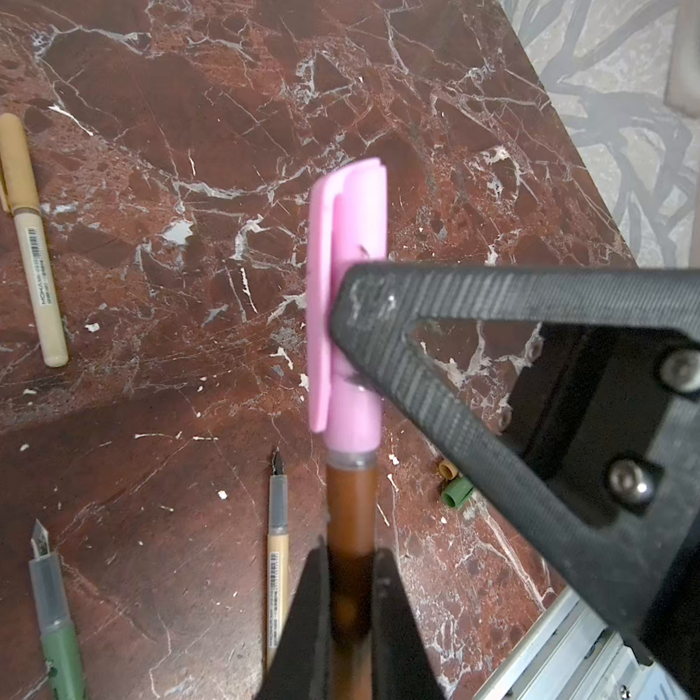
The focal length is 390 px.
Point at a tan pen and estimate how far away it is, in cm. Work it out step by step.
Position in the image: (18, 193)
Opposite edges: (1, 115), (53, 367)
Size in pixels = sqrt((53 - 1)^2 + (367 - 115)^2) = 257 px
Actual size ≈ 14.0 cm
Depth = focal length * actual size / size in pixels = 390 * 14.0 / 257 = 21.2 cm
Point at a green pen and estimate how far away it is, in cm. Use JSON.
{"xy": [57, 625], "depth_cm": 17.2}
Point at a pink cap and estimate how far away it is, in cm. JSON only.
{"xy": [349, 193], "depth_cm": 8.0}
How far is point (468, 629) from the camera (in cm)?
26.6
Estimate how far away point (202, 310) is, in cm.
25.1
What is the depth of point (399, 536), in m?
0.264
